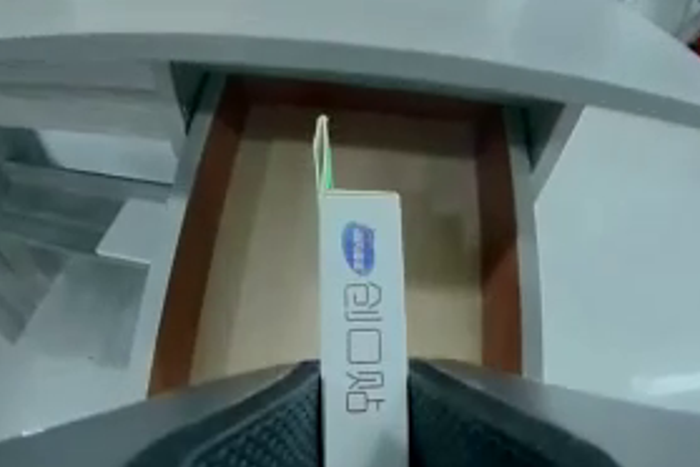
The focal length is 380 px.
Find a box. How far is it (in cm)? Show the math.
Position in the image: (360, 227)
Edge pixels: (319, 356), (405, 353)
Span in pixels = √((405 - 319)² + (356 - 353)²) = 86 px
Actual span ≈ 2.5 cm
Distance = focal length · actual span / span in pixels = 380 · 2.5 / 86 = 11.0 cm
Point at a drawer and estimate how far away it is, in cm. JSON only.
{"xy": [242, 274], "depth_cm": 23.1}
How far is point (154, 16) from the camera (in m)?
0.144
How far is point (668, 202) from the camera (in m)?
1.081
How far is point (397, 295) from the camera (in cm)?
11.0
